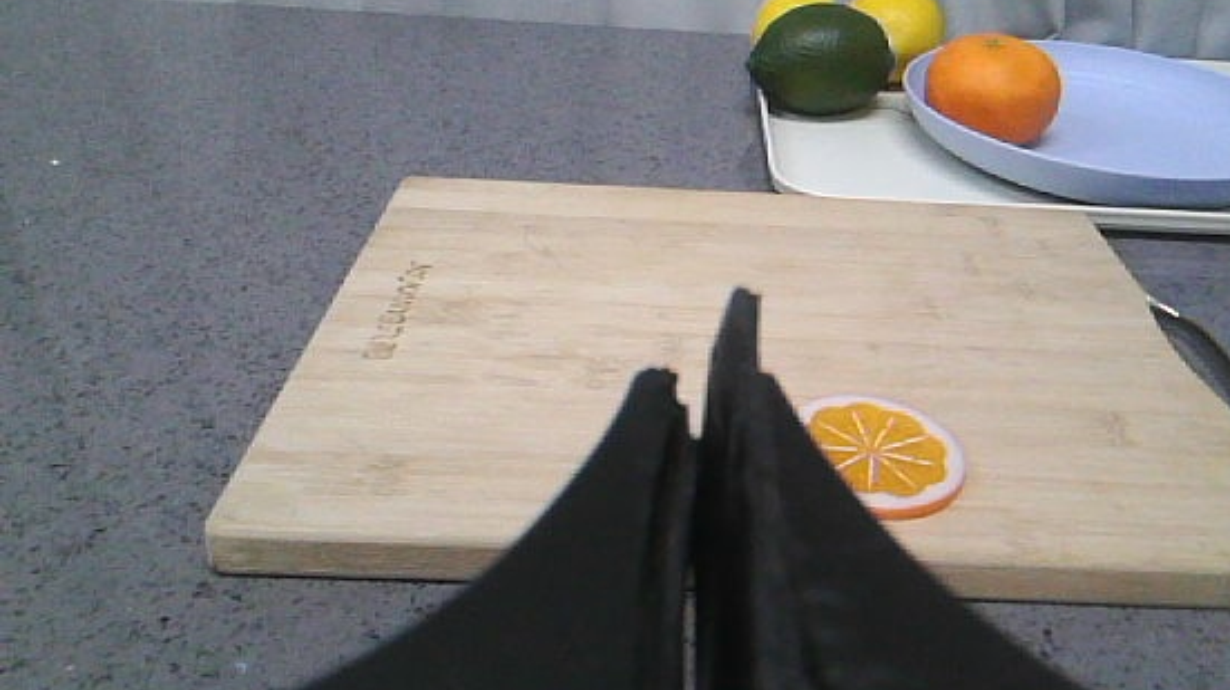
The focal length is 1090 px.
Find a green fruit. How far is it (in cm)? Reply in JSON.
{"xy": [820, 61], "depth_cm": 64.0}
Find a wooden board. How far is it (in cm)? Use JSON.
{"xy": [487, 329], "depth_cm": 40.8}
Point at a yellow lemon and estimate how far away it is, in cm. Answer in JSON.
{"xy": [909, 14], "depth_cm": 70.8}
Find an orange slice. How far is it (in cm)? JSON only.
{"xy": [896, 456], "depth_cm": 34.9}
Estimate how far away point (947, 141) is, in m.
0.59
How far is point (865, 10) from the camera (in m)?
0.72
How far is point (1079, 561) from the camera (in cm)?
31.9
